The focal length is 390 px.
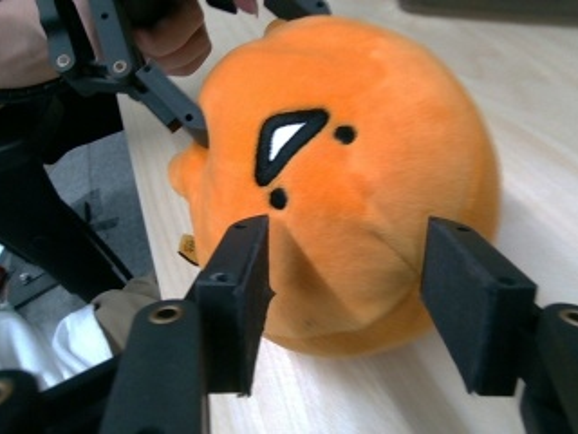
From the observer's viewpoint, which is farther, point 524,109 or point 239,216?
point 524,109

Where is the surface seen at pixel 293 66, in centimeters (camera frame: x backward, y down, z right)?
(-13.6, -5.2, 0.2)

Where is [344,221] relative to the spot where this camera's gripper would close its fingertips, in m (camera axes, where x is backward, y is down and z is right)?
(-0.011, -0.005, 0.003)

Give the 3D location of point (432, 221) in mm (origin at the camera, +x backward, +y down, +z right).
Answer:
(-98, 1, 36)

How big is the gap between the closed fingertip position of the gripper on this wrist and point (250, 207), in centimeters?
3.8

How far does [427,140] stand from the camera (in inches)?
4.68

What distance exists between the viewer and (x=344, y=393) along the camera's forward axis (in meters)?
0.17

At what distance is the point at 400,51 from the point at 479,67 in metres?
0.15

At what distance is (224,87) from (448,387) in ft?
0.48

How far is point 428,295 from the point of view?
0.10m

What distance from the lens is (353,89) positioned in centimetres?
12.8

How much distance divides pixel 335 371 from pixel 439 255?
104 mm

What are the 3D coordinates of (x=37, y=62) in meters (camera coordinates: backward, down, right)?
(-0.271, -0.104, -0.169)

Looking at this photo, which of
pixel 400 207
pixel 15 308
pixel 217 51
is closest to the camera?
pixel 400 207

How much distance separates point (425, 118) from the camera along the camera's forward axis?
12.0cm

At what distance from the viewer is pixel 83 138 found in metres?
1.34

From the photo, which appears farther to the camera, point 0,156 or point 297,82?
point 0,156

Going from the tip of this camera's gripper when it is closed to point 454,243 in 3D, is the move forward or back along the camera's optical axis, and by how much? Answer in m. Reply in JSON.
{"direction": "back", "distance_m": 0.029}

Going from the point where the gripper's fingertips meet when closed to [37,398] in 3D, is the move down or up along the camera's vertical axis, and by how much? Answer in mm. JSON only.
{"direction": "down", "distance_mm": 18}

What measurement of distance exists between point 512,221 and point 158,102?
0.17 metres

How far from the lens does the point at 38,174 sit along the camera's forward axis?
0.39 m

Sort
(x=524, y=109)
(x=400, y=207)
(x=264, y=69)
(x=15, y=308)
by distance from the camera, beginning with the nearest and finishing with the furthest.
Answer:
1. (x=400, y=207)
2. (x=264, y=69)
3. (x=524, y=109)
4. (x=15, y=308)

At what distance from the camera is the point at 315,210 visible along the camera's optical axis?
0.12 metres

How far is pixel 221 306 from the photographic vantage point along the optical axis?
7.0 centimetres

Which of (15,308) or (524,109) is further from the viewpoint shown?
(15,308)

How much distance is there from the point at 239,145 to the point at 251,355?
0.265 ft

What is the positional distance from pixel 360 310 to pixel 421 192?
42 mm
